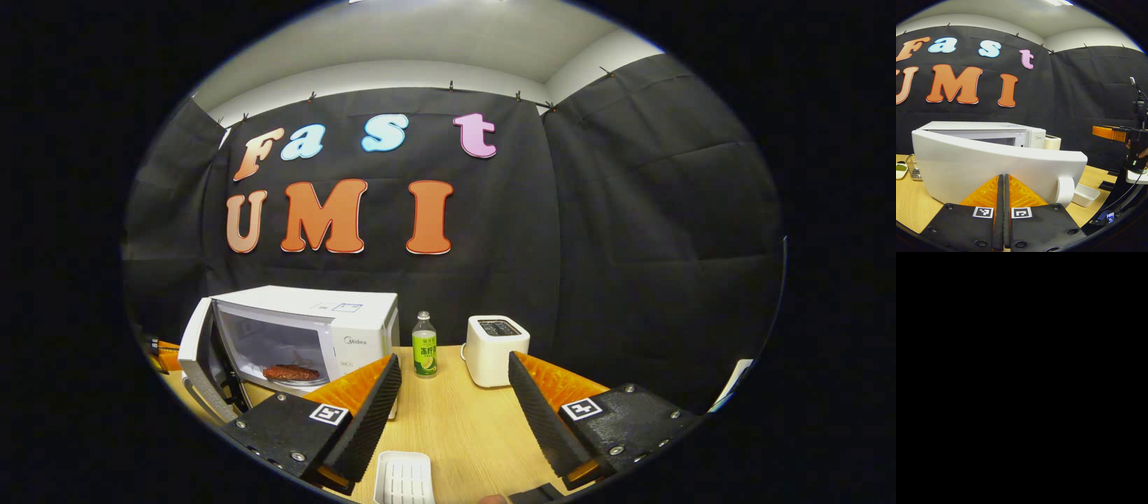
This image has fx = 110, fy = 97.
Calculate the distance from the microwave door at (989,168) to point (942,97). [cm] No need to be exact. Around 71 cm
Work out how far point (959,65) is from the camera's viewpoint. [cm] No need to be exact. Around 61 cm
Of the microwave door at (989,168) and point (1054,122), which is a longer way from the camera? Point (1054,122)
Need the farther of point (1090,127) and point (942,97) from the camera. Point (1090,127)
How much distance lies between point (1018,111) and point (1090,127), point to point in cm? No need to be exact. Around 75 cm
Determine the distance from point (1054,122) to point (959,65). [cm] No need to be exact. Around 109 cm
Point (1058,93) further away than point (1018,111)? Yes
